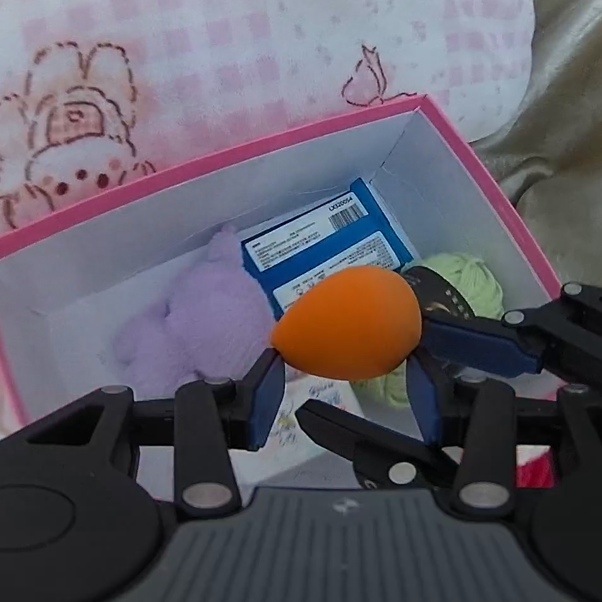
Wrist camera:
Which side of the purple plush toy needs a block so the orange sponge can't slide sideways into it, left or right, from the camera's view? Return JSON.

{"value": "right"}

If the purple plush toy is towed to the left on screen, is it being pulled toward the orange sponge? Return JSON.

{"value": "no"}

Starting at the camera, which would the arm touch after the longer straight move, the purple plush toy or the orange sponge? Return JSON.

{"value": "the purple plush toy"}

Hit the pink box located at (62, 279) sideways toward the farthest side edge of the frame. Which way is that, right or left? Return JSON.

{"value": "right"}

